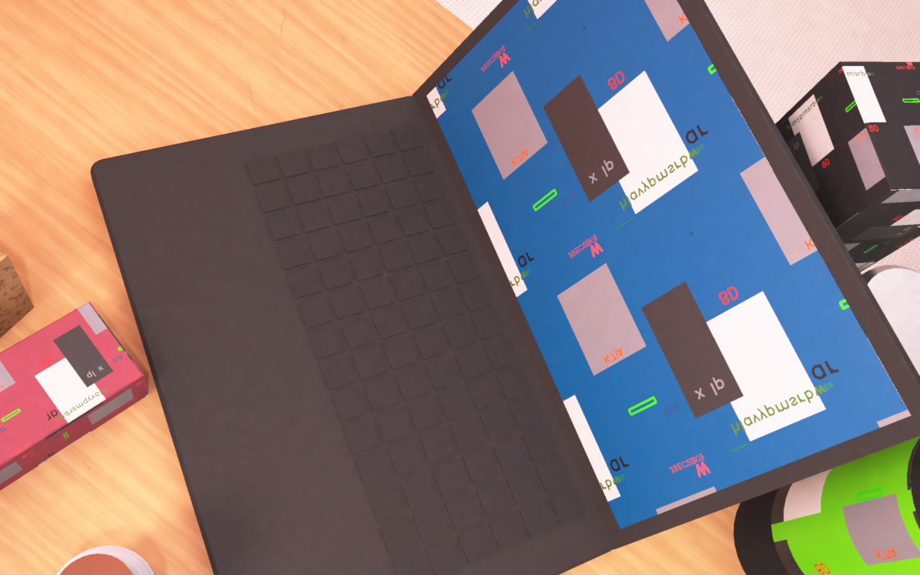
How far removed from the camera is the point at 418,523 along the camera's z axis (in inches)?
18.34

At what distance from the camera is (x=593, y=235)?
1.582 feet

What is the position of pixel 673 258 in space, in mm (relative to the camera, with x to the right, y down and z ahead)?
(109, -15, 449)

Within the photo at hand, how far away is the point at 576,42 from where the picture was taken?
18.92 inches

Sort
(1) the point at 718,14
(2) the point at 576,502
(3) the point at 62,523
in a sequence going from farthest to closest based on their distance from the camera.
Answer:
(1) the point at 718,14 > (2) the point at 576,502 > (3) the point at 62,523

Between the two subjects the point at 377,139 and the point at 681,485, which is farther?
the point at 377,139

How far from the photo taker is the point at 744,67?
194.8 centimetres

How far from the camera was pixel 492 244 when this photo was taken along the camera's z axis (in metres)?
0.535

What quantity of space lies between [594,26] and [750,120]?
106 millimetres

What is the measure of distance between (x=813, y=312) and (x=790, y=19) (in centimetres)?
186.9

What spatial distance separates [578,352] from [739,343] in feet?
0.321

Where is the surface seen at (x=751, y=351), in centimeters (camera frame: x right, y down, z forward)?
(14.1, 3.1, 42.3)

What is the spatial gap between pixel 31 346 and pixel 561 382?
28.1 cm

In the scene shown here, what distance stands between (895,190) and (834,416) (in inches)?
4.14

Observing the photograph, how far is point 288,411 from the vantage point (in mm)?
473

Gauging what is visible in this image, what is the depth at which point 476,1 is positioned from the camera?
1.827 meters

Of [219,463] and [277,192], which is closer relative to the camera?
[219,463]

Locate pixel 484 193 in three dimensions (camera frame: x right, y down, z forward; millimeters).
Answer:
(15, -57, 536)

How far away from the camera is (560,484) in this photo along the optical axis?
494 millimetres

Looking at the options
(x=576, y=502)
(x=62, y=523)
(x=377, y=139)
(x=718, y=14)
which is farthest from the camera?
(x=718, y=14)

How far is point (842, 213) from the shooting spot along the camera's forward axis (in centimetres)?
42.0

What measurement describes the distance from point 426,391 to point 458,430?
2.8 cm
